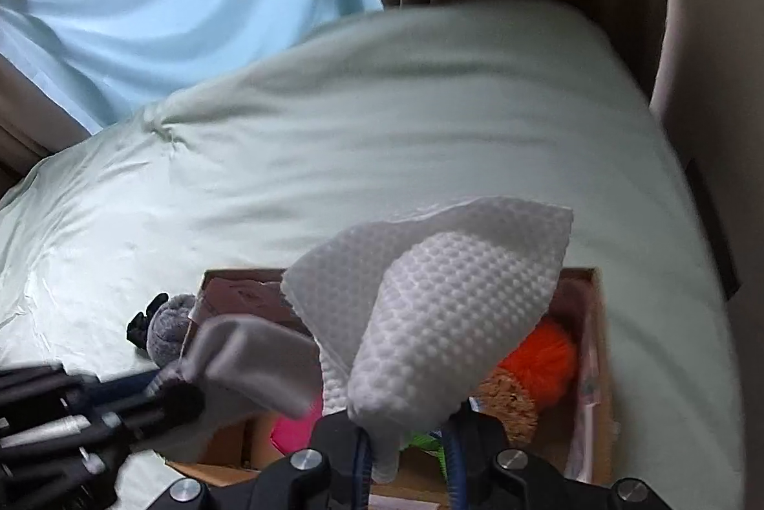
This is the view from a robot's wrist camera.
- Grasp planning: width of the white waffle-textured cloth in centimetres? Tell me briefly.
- The width of the white waffle-textured cloth is 5.6 cm.
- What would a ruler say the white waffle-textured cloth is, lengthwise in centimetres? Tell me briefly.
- Taking its longest dimension, the white waffle-textured cloth measures about 8.4 cm.
